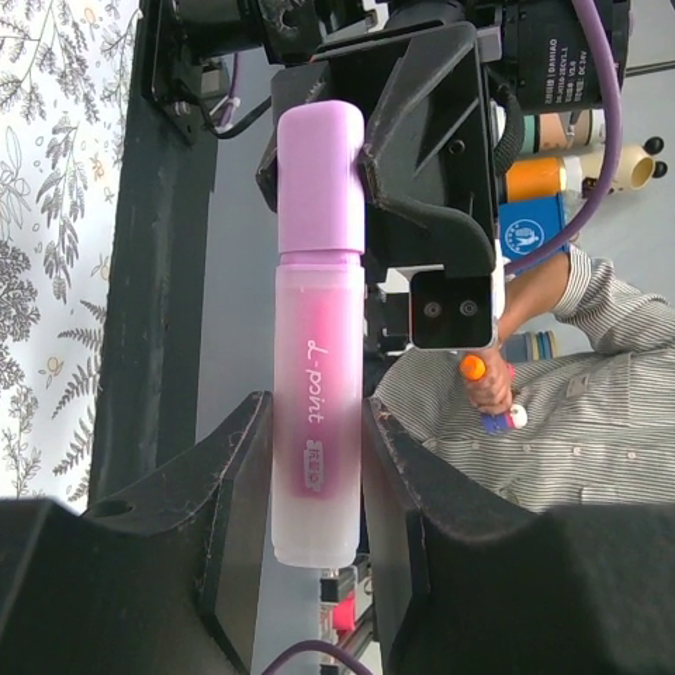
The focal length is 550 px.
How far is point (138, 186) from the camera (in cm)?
37.9
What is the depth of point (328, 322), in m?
0.140
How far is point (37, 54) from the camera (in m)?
0.293
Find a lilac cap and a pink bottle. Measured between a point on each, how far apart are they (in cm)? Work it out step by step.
Lilac cap: at (319, 134), depth ≈ 13.9 cm
Pink bottle: at (319, 324), depth ≈ 14.0 cm
Gap in the image plane ≈ 4.8 cm
Depth gap = 14.0 - 13.9 = 0.1 cm
Straight-line distance = sqrt(gap in the image plane^2 + depth gap^2) = sqrt(4.8^2 + 0.1^2) = 4.8 cm
